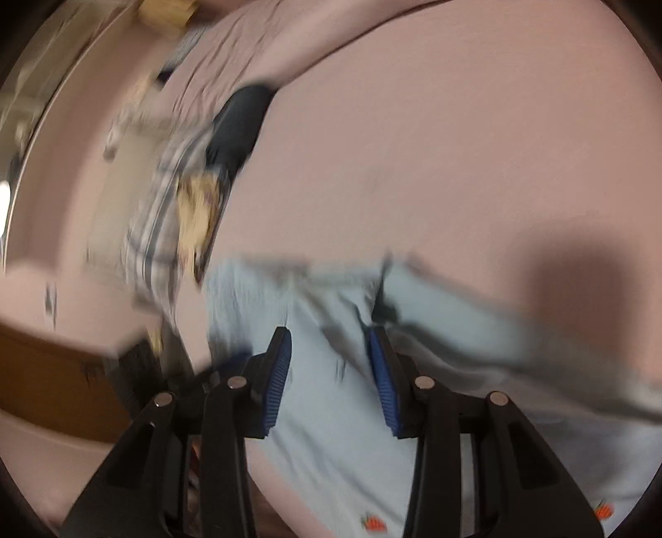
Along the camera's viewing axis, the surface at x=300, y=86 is 15 inches out.
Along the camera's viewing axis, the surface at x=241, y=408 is 3 inches out.
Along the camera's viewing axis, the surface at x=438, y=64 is 6 inches out.
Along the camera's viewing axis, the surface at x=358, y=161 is 8 inches out.
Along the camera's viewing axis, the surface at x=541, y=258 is 4 inches out.
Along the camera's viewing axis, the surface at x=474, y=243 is 5 inches out.
